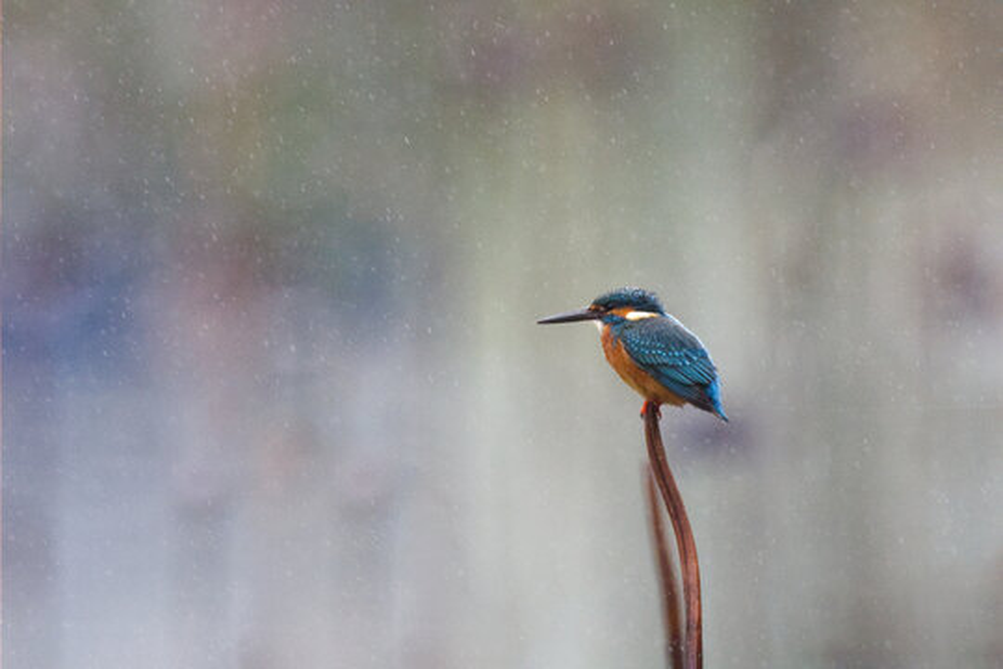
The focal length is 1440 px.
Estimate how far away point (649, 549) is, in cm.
108.8
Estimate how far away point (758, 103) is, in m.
1.102
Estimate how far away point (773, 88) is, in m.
1.102
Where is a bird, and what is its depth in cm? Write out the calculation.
Location: (651, 350)
Edge pixels: (593, 301), (727, 417)
Size in pixels = √((727 - 593)² + (417 - 301)²) = 177 px
Physical size ≈ 11.4 cm
Depth = focal length · physical size / size in pixels = 1440 · 11.4 / 177 = 92.7 cm
